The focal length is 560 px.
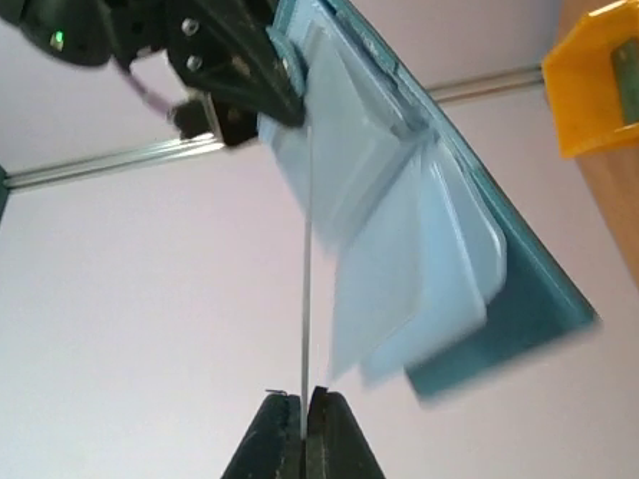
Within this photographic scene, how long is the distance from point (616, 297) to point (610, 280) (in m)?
0.024

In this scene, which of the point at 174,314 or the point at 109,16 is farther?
the point at 174,314

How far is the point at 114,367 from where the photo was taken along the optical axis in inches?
30.23

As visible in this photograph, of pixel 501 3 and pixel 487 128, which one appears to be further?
pixel 487 128

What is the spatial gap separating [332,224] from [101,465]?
61.9 cm

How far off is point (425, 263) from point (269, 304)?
23.89 inches

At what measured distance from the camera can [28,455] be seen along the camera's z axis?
723mm

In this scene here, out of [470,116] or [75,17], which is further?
[470,116]

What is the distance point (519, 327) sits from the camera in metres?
0.179

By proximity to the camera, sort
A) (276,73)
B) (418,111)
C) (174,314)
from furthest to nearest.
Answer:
(174,314) → (276,73) → (418,111)

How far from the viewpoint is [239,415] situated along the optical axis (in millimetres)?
701

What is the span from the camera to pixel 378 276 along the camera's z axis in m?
0.206

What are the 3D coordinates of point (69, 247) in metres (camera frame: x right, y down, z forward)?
(-0.404, 0.013, 0.894)

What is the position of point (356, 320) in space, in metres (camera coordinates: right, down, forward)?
(0.014, 0.031, 0.218)

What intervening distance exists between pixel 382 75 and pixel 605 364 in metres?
0.601

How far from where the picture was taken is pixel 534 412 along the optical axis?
647mm

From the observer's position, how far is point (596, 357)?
669mm

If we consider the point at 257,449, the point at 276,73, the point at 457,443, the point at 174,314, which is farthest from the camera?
the point at 174,314

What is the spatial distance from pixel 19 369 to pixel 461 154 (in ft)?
2.643

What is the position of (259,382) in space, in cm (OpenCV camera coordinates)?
(-7.7, 18.2, 71.9)

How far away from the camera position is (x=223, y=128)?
31.7 centimetres

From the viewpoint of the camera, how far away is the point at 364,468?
0.069m

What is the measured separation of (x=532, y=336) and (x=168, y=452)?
619mm
